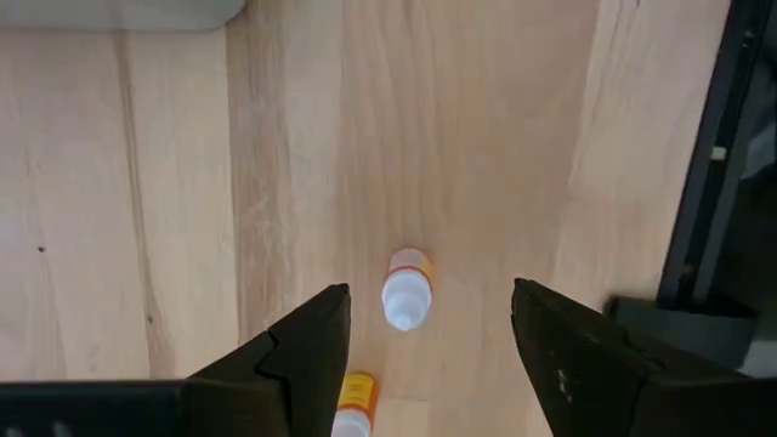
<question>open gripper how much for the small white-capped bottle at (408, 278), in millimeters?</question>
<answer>17mm</answer>
